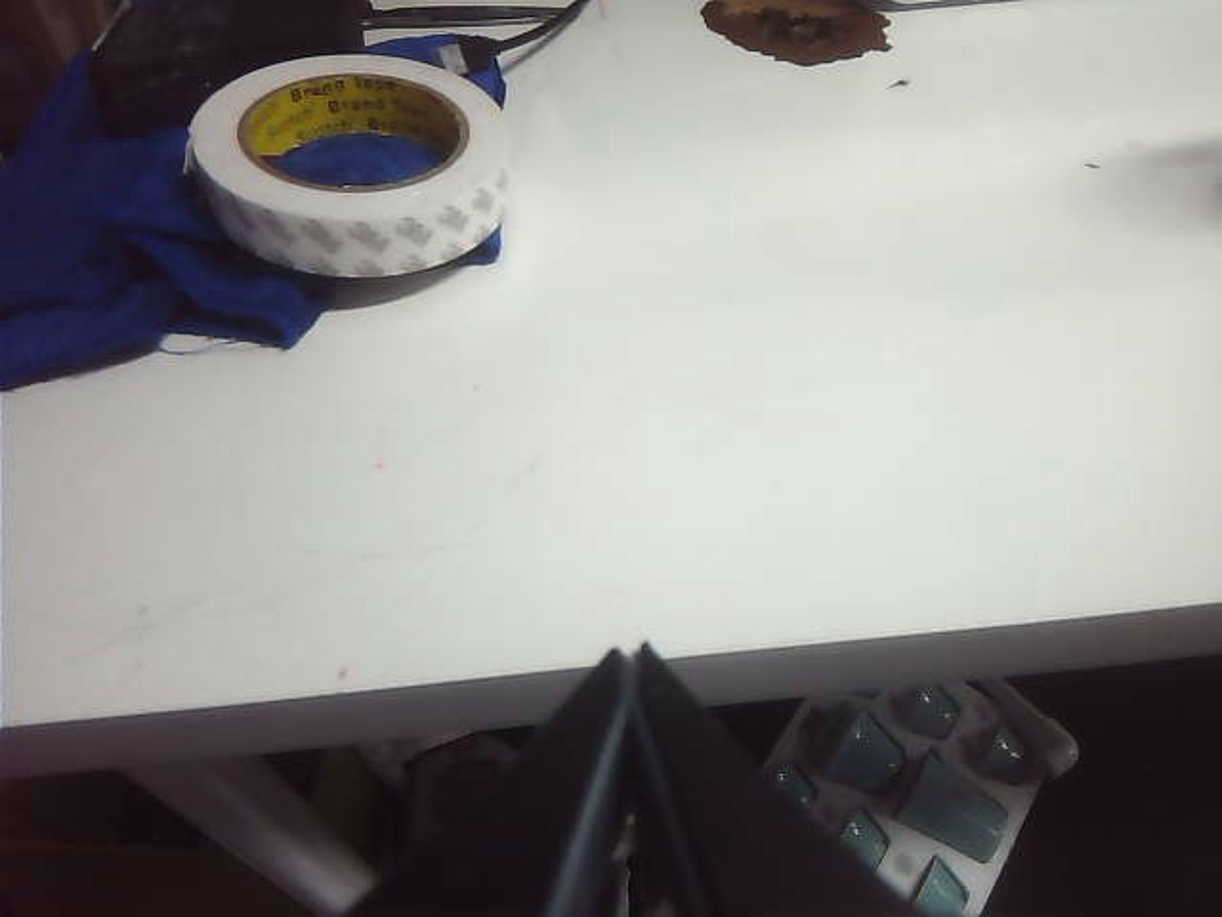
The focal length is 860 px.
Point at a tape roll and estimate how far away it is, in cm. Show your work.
Position in the image: (413, 224)
Endpoints: (191, 165), (505, 165)
Span in the image = 505 - 191 = 314 px
Real span ~ 11.0 cm
Depth = focal length * real span / span in the image = 860 * 11.0 / 314 = 30.1 cm
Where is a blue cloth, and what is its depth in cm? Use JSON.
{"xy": [117, 258], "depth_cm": 33.6}
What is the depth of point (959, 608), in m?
0.24
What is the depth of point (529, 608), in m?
0.25
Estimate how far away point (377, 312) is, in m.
0.33
